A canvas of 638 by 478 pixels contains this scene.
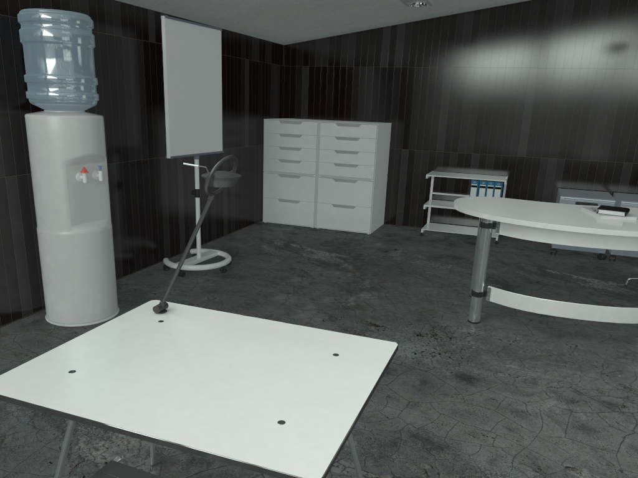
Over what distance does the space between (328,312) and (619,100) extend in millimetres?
3783

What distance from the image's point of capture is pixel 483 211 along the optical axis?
3.38 m

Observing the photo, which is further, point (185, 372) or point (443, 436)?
point (443, 436)

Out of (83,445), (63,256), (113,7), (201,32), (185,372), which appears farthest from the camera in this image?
(201,32)

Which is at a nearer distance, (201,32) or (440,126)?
(201,32)

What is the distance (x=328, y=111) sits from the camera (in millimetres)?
6411

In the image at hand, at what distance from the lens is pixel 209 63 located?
4.27 meters

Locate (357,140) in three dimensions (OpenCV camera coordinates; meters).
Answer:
(0.41, -1.02, 5.75)

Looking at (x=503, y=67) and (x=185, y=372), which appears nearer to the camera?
(x=185, y=372)

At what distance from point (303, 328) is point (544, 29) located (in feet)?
16.2

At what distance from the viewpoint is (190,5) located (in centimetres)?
422

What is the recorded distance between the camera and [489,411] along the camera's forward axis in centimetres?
257

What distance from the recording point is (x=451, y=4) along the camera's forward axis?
206 inches

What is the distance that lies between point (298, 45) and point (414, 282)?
3416mm

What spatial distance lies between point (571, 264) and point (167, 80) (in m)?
3.82

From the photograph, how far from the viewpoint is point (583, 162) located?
5593 millimetres

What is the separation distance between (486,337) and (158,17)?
3379 mm

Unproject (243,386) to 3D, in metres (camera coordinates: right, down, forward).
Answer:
(-0.19, 0.38, 1.40)

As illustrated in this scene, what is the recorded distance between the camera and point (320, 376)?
147 cm

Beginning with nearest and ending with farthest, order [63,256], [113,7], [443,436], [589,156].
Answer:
[443,436] → [63,256] → [113,7] → [589,156]

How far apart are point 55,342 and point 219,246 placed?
226cm

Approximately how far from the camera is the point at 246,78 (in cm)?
569

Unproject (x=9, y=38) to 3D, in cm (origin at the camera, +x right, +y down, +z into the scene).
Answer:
(-174, -112, 310)
